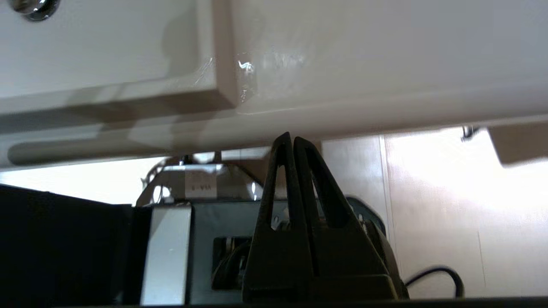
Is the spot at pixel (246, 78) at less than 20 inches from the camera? Yes.
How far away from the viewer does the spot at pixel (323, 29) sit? 11.2 inches.
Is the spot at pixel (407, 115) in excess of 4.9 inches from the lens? Yes.
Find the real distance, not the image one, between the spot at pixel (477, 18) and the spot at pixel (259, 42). 8.5 inches.
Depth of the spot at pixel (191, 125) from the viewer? 11.8 inches.
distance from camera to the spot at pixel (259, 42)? 11.5 inches.
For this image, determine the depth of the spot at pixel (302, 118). 11.0 inches.
